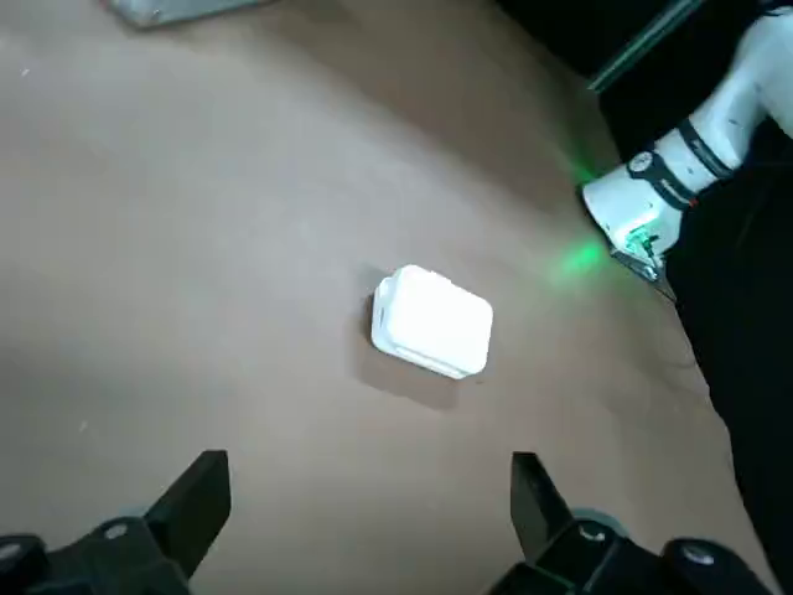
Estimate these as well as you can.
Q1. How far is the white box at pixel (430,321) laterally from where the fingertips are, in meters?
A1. right 0.031 m

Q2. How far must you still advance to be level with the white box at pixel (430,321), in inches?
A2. about 10.4 in

